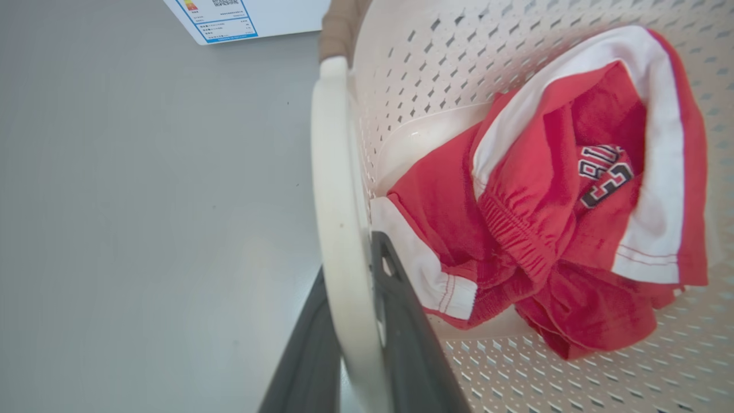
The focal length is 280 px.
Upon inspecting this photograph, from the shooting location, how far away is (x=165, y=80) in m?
0.224

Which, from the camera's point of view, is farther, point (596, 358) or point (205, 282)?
point (205, 282)

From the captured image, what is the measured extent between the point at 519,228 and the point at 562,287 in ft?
0.230

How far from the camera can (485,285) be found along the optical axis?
18.5 centimetres

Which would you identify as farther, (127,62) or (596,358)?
(127,62)

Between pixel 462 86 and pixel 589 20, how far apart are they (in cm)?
7.4

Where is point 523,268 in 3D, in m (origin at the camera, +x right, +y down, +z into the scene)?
(0.089, 0.039, 0.155)

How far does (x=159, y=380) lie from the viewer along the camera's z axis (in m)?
0.221

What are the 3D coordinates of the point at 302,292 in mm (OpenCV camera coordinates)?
(-49, 77, 230)

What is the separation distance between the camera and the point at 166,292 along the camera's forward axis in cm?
22.4

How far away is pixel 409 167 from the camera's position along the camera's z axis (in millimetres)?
209

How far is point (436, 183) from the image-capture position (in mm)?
193

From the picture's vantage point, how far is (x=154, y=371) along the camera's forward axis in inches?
8.72

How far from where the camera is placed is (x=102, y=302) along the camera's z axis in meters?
0.220

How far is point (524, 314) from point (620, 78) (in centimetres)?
16.3

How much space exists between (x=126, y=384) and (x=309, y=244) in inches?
7.42

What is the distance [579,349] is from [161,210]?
319 mm

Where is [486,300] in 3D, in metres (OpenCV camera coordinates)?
(0.082, 0.068, 0.186)

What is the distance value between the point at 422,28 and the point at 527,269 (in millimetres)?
136

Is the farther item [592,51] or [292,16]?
[292,16]

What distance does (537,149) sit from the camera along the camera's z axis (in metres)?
0.147
